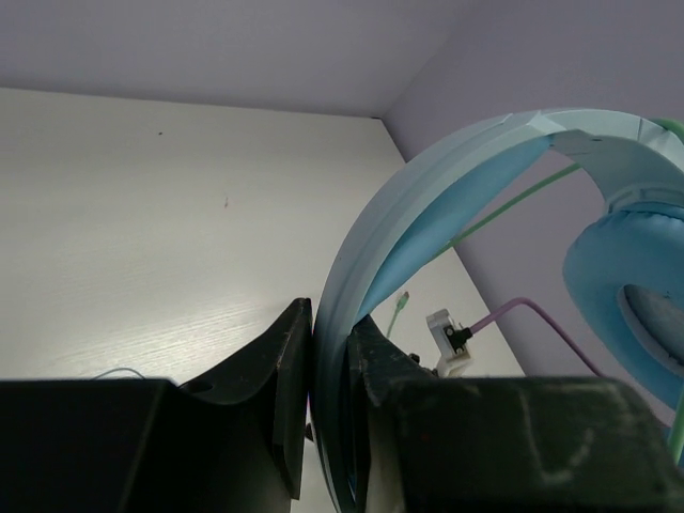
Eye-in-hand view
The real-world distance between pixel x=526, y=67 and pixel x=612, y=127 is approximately 70.3 cm.
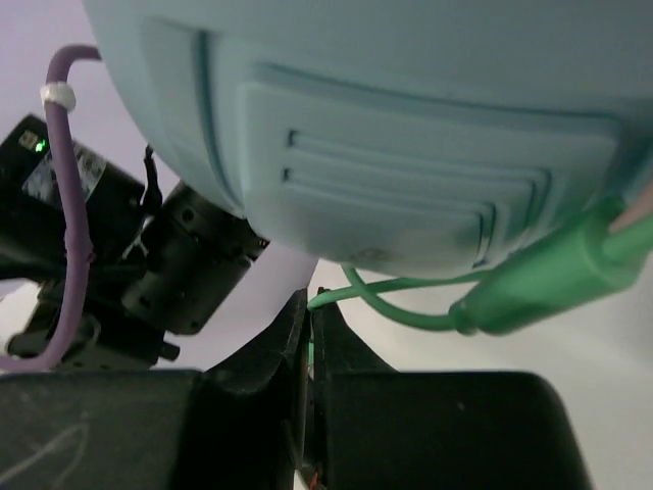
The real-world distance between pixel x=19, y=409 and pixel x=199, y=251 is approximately 16.5 cm.
